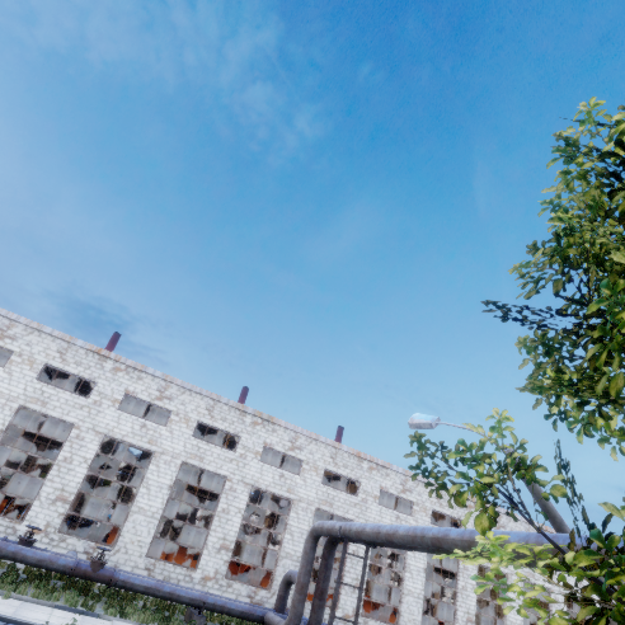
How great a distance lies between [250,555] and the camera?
3823 centimetres

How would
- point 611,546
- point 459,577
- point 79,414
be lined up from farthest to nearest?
point 459,577 → point 79,414 → point 611,546

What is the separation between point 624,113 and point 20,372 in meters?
25.6

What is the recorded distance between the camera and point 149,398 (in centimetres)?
2327

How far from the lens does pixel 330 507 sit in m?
25.4

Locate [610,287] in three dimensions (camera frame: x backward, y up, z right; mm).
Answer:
(-3586, 174, 2485)

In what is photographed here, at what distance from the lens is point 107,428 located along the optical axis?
2157 cm

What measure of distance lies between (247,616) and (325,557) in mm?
4567

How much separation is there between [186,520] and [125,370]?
462 inches

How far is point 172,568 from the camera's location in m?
20.1

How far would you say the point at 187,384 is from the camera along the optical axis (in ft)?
80.0

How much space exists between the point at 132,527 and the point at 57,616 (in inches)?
329

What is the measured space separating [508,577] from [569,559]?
33.7 m

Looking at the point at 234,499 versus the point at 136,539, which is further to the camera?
the point at 234,499

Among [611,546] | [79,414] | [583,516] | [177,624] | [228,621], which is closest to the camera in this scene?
[611,546]

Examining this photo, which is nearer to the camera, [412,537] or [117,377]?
[412,537]

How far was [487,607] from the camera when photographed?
43943 millimetres

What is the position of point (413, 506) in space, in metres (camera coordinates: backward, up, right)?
(-28.13, -13.95, 7.08)

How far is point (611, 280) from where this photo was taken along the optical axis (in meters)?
4.56

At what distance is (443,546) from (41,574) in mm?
16926

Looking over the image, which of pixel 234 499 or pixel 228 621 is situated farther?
pixel 234 499

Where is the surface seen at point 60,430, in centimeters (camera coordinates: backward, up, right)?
(-3561, -1109, -2347)

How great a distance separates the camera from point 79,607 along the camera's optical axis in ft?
45.2
